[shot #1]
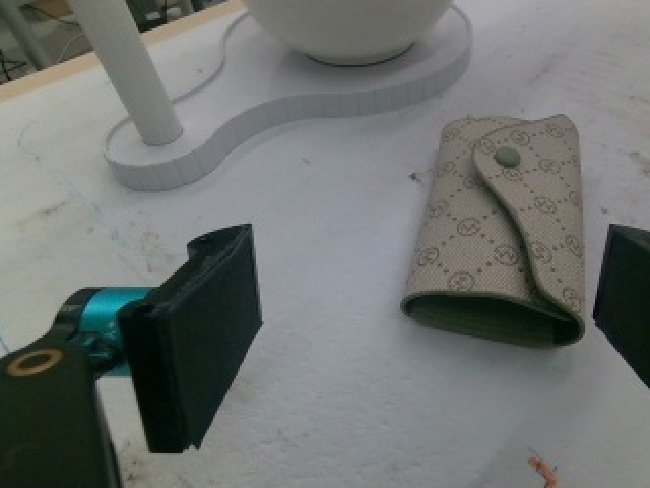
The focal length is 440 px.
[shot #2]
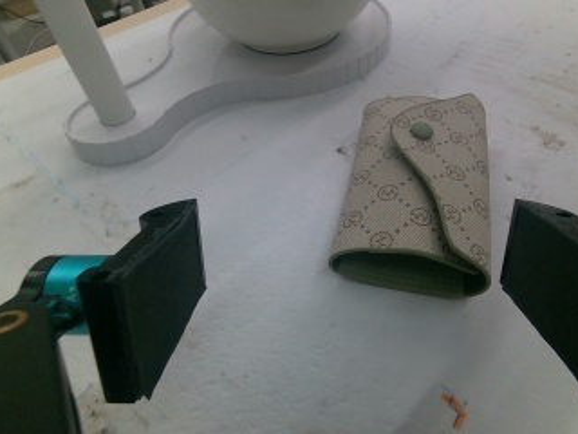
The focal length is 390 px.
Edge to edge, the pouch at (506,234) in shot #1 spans 6.0 cm.
